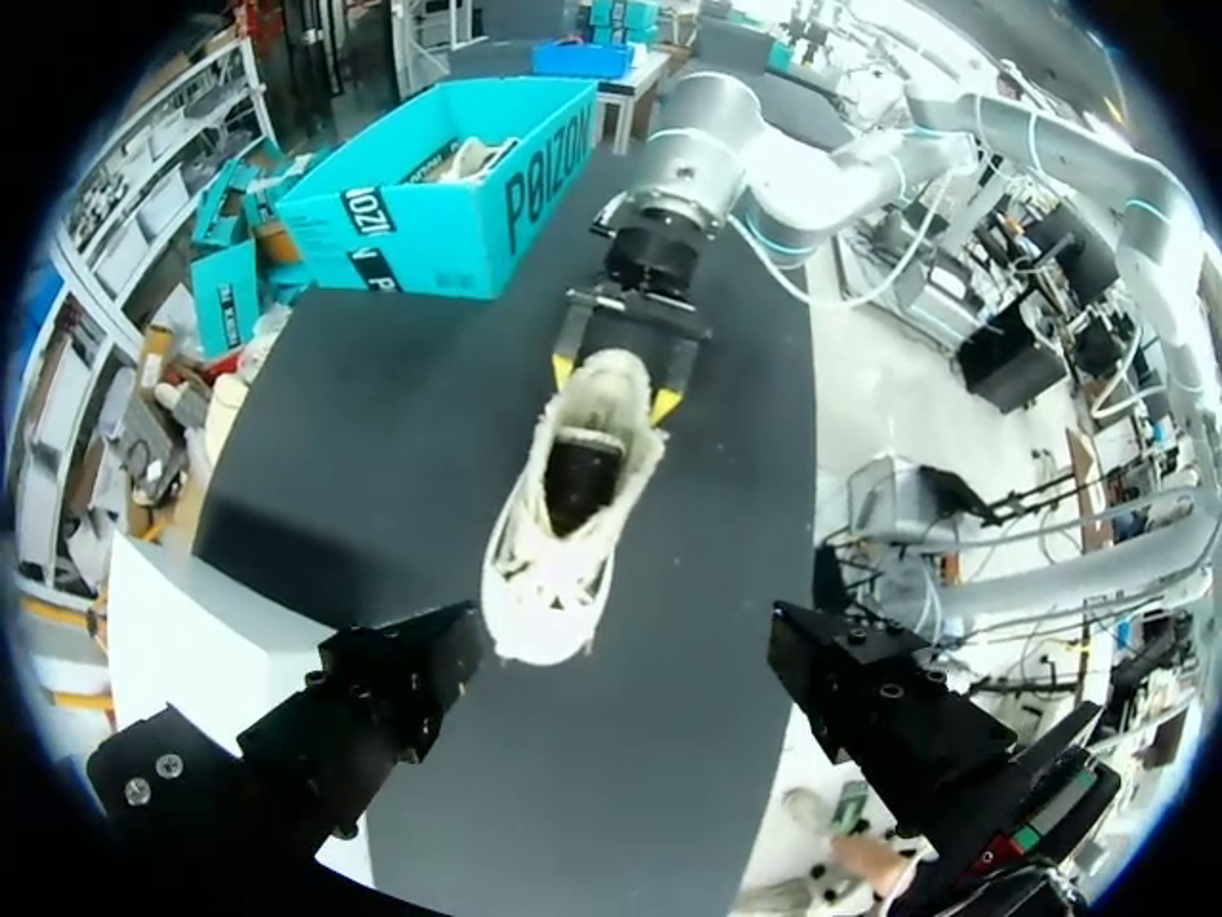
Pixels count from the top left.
Suppose a robot labels objects in order along a horizontal pass, and the teal shoebox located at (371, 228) gets a later label than the shoe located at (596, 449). Did it start at the left or right? Format: JSON
Answer: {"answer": "right"}
If the arm slides the shoe to the left in the image, does that move it toward or away from the teal shoebox? Format: JSON
Answer: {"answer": "toward"}
In a NumPy image array indexed as img[row, col] with row 0 at the top, is the row index of the teal shoebox smaller than that of the shoe? Format: JSON
Answer: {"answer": "yes"}
